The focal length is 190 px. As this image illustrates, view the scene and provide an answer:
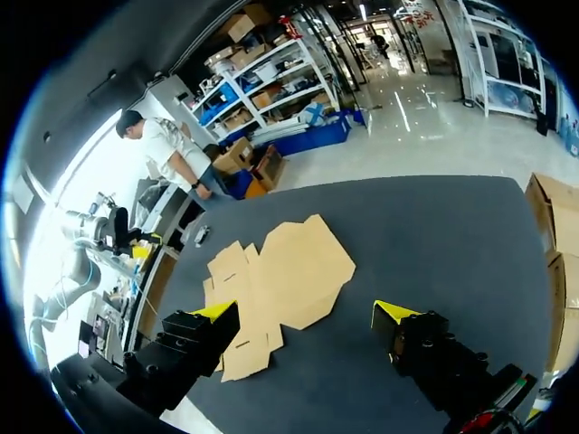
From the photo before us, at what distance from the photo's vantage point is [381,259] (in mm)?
317

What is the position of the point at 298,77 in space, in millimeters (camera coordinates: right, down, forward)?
(-79, -2166, 2023)

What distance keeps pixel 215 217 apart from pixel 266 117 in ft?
8.098

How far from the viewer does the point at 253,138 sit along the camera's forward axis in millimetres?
2642

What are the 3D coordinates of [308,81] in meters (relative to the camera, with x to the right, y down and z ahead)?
(0.069, -1.976, 1.939)

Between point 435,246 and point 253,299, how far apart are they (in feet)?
1.268

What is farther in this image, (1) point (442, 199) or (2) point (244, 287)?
(2) point (244, 287)

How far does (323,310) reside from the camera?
0.310 meters

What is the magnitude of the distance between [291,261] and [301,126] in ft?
7.040

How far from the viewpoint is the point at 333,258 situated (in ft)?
1.191

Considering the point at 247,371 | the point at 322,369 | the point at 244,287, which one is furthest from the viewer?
the point at 244,287

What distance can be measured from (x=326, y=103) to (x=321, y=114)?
31.4cm

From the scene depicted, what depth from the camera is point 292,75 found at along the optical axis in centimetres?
202.6

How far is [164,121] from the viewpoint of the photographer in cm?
85.7

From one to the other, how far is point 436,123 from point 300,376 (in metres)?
2.491

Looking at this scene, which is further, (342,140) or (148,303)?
(342,140)

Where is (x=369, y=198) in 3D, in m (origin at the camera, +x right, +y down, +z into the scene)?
(0.149, -0.075, 0.410)

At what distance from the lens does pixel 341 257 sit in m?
0.355

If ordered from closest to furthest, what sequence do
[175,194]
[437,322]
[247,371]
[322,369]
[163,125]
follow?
[437,322]
[322,369]
[247,371]
[163,125]
[175,194]

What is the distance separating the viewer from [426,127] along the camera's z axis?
5.145 feet

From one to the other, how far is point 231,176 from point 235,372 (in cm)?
199.5

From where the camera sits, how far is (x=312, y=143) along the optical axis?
223.5 cm

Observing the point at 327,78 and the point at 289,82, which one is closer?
the point at 327,78
